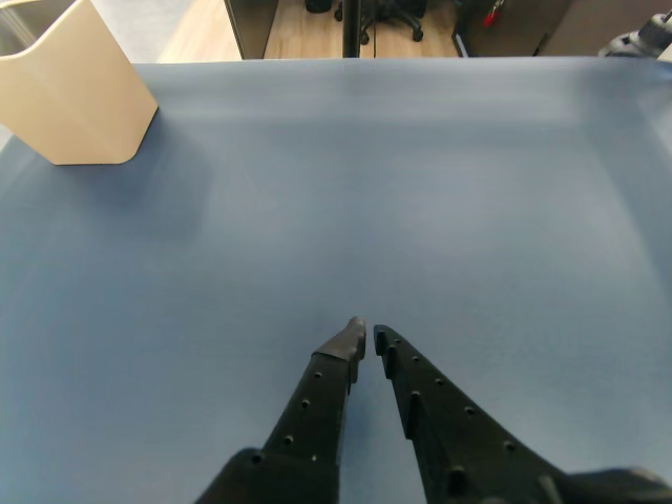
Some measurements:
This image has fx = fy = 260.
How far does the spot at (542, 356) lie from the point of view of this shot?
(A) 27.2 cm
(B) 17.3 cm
(B)
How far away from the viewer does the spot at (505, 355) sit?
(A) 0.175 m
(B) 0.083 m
(A)
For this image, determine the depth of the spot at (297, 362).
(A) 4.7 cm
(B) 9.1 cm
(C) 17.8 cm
(C)
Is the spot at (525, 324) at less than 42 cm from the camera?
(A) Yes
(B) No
(A)
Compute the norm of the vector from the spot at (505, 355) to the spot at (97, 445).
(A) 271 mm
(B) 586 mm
(A)
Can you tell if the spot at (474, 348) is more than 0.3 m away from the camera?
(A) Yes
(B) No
(B)
